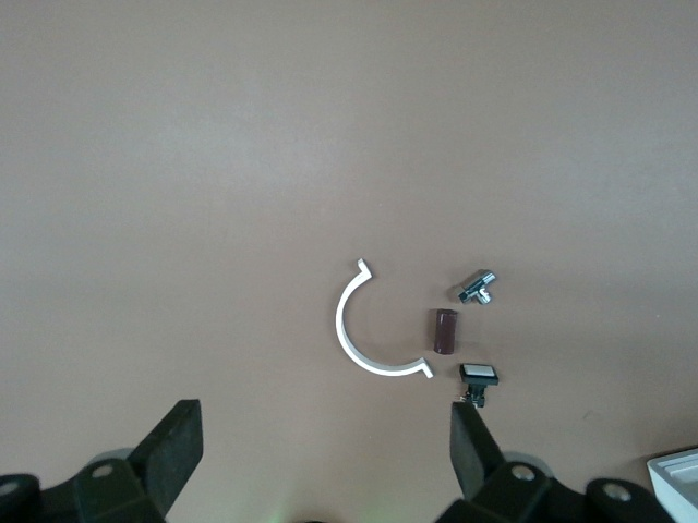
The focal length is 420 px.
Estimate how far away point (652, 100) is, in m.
0.558
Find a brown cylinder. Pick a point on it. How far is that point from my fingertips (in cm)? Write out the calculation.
Where the fingertips would meet: at (325, 425), depth: about 16.4 cm
Brown cylinder: at (444, 340), depth: about 60.1 cm
Ahead = object depth - fingertip depth = 60.1 - 16.4 = 43.7 cm
Right of the fingertips: about 14.1 cm
Down from the fingertips: about 4.3 cm
Total distance = sqrt(ahead^2 + right^2 + down^2) = sqrt(43.7^2 + 14.1^2 + 4.3^2) = 46.1 cm
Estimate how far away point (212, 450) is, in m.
0.683
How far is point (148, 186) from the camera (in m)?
0.626
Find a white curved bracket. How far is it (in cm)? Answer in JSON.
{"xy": [366, 364], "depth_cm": 62.2}
